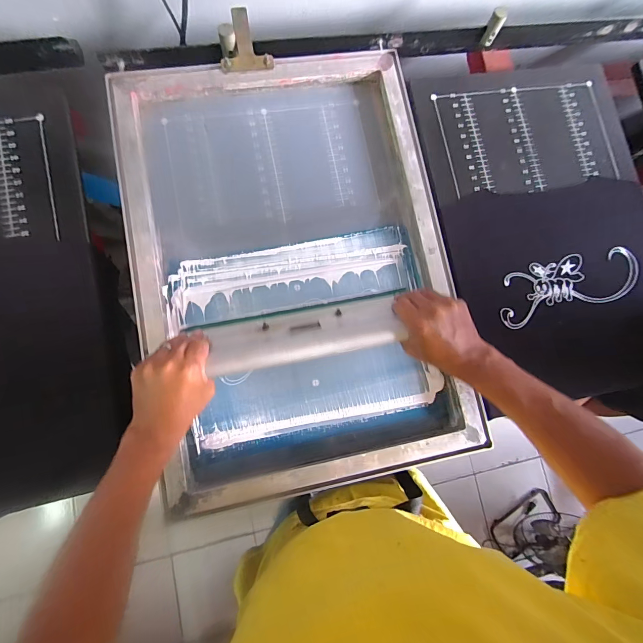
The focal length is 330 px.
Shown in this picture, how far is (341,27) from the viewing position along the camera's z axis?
2.007 feet

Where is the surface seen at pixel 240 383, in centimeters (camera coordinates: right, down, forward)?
(-12.0, 9.2, 48.9)

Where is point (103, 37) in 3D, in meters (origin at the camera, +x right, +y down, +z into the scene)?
(-0.377, -0.492, 0.574)

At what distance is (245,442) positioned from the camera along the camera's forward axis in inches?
18.82

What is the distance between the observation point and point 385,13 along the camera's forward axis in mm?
610

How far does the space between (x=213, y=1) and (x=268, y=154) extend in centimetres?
24.2

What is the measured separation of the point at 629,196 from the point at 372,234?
0.477m

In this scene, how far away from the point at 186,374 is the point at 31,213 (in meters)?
0.380

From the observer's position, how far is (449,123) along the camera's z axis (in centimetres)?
58.4

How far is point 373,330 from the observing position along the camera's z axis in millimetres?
422

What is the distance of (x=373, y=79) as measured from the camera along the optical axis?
1.886ft

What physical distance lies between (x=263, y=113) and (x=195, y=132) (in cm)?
11.4

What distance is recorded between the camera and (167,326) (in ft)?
1.566

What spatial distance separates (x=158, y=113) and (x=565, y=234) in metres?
0.719

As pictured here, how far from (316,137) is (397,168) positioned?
14.3 centimetres

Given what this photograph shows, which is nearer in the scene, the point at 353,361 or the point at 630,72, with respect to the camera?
the point at 353,361

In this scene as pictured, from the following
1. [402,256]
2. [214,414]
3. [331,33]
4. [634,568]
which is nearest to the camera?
[634,568]

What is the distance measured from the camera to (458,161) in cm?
57.1

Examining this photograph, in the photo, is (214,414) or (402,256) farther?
(402,256)

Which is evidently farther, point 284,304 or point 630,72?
point 630,72

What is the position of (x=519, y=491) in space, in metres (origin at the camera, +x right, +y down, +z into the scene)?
(0.780, 0.667, 1.302)

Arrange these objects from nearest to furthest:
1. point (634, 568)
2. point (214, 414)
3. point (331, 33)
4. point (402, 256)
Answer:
point (634, 568), point (214, 414), point (402, 256), point (331, 33)

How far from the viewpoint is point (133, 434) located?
0.363 metres
